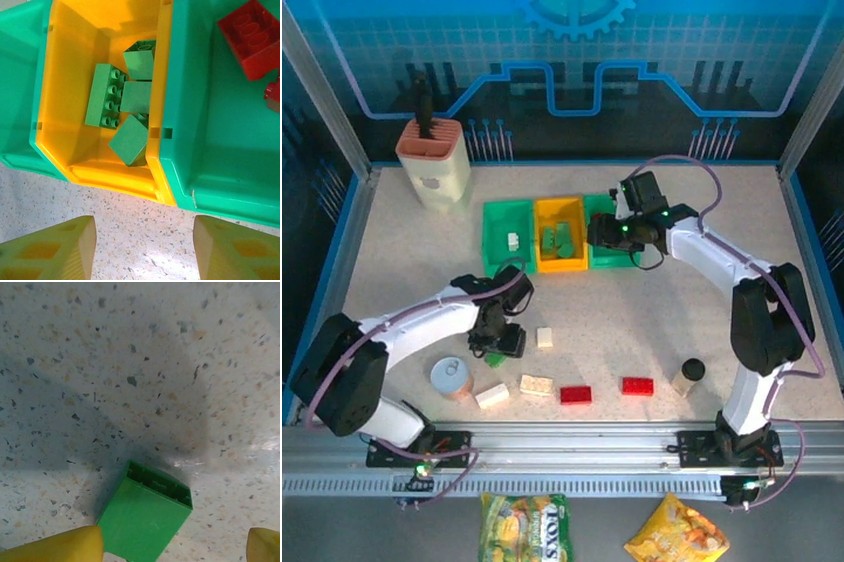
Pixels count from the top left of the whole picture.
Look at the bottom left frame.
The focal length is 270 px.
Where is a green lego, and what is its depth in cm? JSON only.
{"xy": [145, 512], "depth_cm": 11.0}
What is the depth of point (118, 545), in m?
0.117
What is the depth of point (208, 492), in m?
0.123
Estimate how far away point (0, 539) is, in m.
0.134
